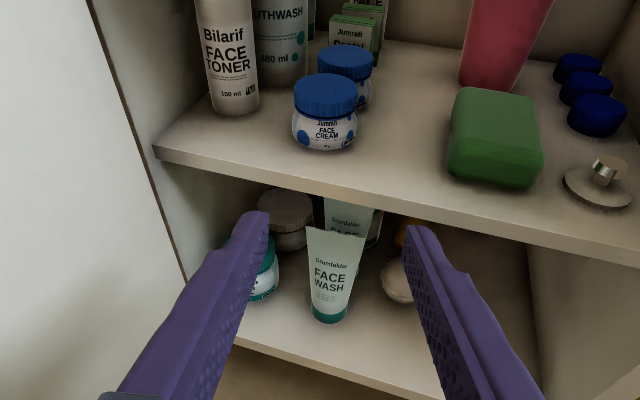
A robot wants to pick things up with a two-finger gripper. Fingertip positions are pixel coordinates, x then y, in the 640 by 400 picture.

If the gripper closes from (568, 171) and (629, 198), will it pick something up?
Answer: Yes

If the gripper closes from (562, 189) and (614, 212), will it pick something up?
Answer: No

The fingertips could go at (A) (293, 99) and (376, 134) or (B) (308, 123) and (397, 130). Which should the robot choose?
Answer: A

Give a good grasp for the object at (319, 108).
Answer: [[280, 119], [368, 122]]

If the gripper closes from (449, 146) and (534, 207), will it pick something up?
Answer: No

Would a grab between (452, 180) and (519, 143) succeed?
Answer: No

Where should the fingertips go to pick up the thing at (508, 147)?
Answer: [[435, 132], [545, 168]]

